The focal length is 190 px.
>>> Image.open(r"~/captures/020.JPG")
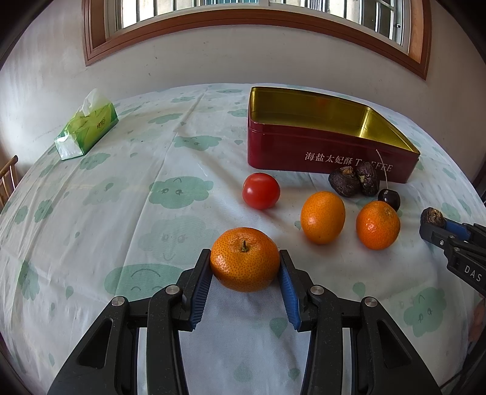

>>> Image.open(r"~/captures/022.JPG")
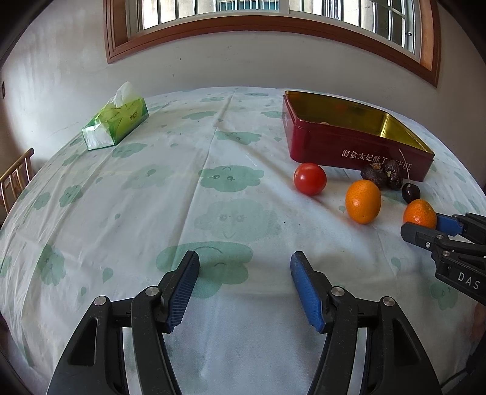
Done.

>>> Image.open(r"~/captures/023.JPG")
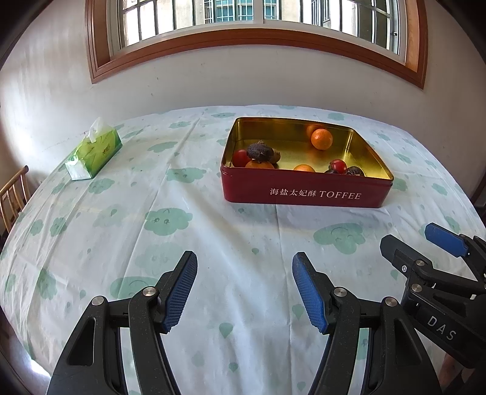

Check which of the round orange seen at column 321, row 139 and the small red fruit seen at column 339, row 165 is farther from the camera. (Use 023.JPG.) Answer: the round orange
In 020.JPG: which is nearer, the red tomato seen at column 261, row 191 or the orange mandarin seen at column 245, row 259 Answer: the orange mandarin
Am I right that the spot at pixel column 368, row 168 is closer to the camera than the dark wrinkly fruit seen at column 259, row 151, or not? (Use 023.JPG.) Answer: no
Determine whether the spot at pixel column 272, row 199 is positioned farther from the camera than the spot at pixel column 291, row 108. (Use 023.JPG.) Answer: no
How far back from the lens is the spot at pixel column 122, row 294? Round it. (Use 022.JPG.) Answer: 10cm
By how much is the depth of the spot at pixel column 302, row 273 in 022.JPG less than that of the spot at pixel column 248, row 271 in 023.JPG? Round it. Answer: 7cm
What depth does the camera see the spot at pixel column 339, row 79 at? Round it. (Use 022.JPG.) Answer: 53cm
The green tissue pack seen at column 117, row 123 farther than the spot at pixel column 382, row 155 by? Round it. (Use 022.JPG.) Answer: 8cm
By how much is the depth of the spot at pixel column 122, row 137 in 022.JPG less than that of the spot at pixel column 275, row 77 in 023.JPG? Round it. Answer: 28cm
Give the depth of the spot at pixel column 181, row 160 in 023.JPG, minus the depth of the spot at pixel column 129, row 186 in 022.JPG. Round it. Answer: 13cm
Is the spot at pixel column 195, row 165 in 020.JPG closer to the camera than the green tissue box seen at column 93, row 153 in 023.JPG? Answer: yes
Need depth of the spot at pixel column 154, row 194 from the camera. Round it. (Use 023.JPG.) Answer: 25cm
